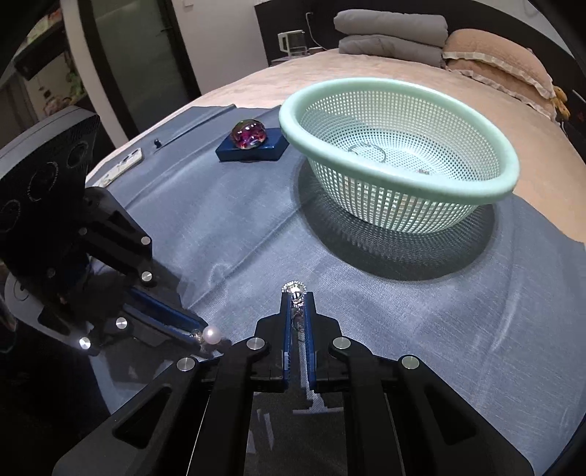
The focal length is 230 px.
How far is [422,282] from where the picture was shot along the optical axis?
140mm

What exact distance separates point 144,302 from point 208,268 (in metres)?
0.07

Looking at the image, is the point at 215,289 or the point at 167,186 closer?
the point at 215,289

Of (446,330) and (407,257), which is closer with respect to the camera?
(446,330)

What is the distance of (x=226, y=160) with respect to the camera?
0.27 meters

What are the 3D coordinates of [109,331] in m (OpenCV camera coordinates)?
(-0.101, 0.048, 0.087)

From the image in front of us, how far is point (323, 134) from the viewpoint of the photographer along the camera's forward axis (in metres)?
0.21

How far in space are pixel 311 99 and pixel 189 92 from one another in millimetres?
1774

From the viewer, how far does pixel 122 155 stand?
1.404 ft

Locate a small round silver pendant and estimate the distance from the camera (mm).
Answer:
[294,287], 126 mm

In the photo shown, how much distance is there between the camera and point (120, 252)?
0.12m

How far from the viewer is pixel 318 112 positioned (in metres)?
0.20

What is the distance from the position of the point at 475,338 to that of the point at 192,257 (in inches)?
9.13

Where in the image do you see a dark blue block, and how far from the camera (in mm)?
(256, 153), 249 mm

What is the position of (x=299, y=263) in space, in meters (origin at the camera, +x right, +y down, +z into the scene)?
(0.005, 0.015, 0.166)

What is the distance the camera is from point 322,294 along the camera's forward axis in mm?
150

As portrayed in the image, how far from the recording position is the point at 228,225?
7.86 inches

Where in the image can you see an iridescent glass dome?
(249, 134)

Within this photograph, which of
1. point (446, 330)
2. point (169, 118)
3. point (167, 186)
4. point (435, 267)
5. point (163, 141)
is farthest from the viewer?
point (169, 118)

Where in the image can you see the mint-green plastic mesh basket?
(505, 172)

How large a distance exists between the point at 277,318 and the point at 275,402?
0.06m

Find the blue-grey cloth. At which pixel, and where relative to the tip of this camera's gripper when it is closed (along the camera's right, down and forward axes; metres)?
[238, 220], offset (-0.050, -0.058, 0.073)
